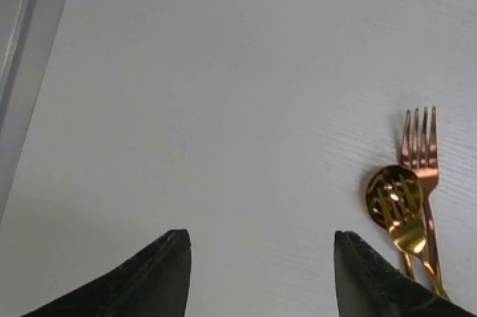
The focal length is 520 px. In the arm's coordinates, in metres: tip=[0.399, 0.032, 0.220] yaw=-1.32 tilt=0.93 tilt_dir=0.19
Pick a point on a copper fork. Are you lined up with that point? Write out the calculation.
Copper fork: at (417, 151)
Spot straight below the gripper: (247, 220)
Error right in the picture ≈ 0.118 m
Error up in the picture ≈ 0.046 m
Picture right, in the arm's axes = (cos(yaw), sin(yaw)) = (cos(-1.32), sin(-1.32)) = (0.248, -0.969)
Picture up, in the arm's axes = (-sin(yaw), cos(yaw)) = (0.969, 0.248)
Move = error right · picture right + error up · picture up = 0.118 · (0.248, -0.969) + 0.046 · (0.969, 0.248) = (0.074, -0.103) m
Goal = tip + move = (0.399, 0.032) + (0.074, -0.103) = (0.473, -0.071) m
Distance to move = √(0.074² + (-0.103)²) = 0.127 m
Lined up (within 0.02 m)? 0.127 ≥ 0.02, so no
